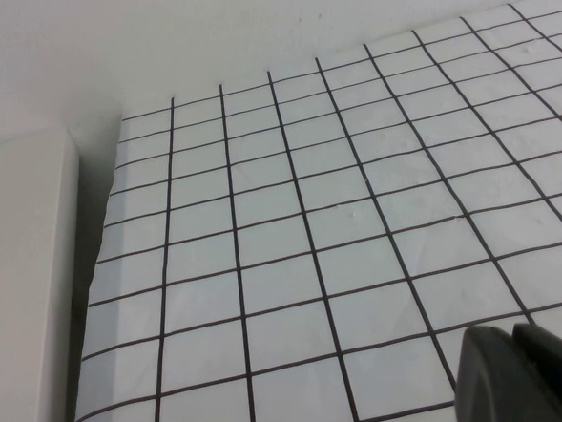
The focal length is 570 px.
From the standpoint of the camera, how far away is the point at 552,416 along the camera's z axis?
0.254 ft

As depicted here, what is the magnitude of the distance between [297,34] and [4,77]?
268mm

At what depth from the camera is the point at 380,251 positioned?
0.356 m

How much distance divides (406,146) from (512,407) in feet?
1.205

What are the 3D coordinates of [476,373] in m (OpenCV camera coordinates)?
(0.034, 0.028, 0.099)

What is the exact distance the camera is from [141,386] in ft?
1.025

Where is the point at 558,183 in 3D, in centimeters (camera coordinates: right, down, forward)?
(17.7, -1.7, 37.2)

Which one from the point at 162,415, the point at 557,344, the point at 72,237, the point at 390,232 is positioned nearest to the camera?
the point at 557,344

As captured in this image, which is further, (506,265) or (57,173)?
(57,173)

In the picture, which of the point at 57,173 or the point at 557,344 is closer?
the point at 557,344

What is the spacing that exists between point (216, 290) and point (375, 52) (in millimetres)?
312

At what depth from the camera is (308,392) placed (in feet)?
0.953

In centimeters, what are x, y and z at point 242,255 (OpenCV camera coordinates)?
(-2.5, 2.9, 37.7)

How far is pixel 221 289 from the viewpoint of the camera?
357 mm

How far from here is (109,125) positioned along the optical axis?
569 millimetres

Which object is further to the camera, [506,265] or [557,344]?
[506,265]

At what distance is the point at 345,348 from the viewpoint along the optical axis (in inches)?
12.05

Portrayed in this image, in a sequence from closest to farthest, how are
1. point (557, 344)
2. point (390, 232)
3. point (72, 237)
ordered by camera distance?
1. point (557, 344)
2. point (390, 232)
3. point (72, 237)

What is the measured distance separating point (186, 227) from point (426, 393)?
20.5 centimetres

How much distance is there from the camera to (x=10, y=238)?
0.440 m

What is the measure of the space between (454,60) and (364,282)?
0.269 m

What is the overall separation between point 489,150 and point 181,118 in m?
0.270

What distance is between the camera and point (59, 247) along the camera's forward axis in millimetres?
429
